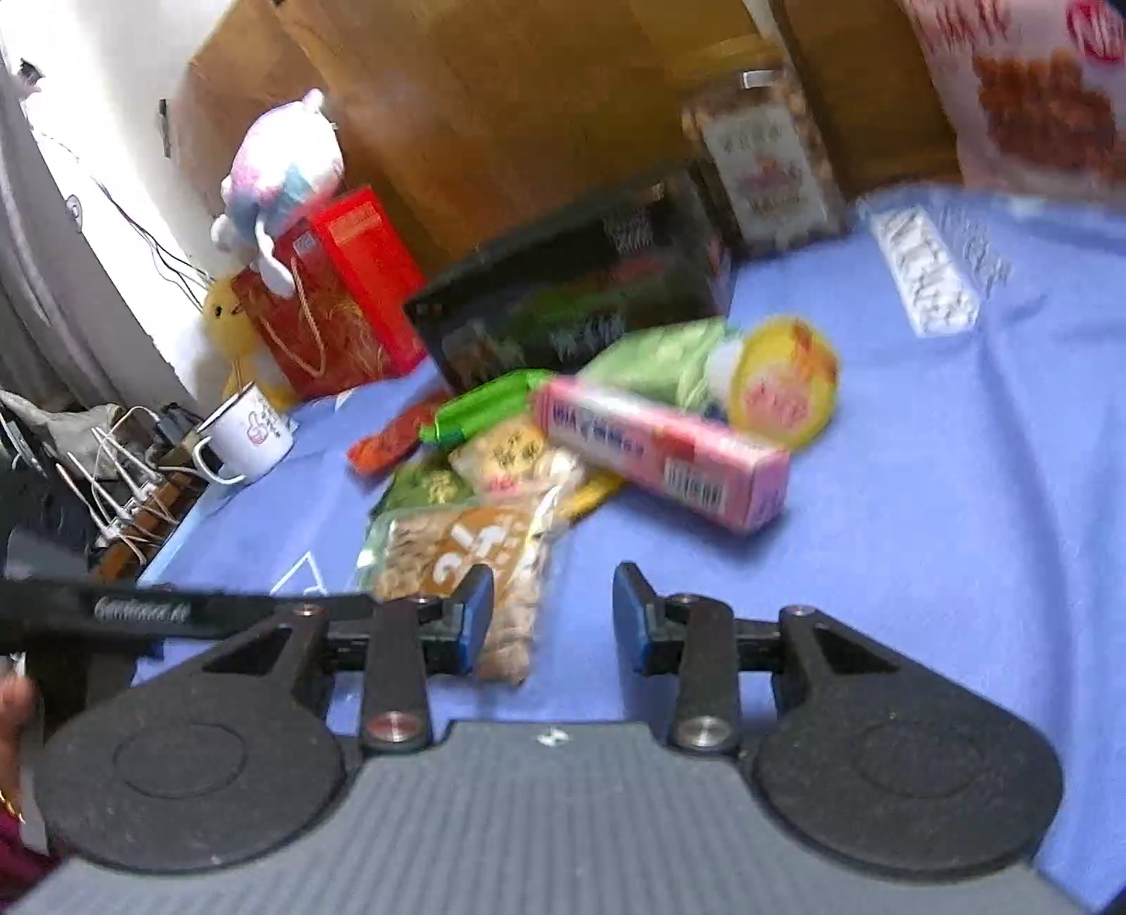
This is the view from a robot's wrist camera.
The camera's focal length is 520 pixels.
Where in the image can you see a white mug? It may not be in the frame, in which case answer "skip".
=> <246, 437>
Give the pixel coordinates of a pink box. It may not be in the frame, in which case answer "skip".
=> <661, 450>
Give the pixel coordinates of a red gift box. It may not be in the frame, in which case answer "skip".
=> <338, 281>
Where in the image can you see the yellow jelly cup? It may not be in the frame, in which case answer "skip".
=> <782, 380>
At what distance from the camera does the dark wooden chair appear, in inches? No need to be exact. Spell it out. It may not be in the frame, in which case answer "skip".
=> skip
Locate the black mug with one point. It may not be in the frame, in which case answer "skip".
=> skip
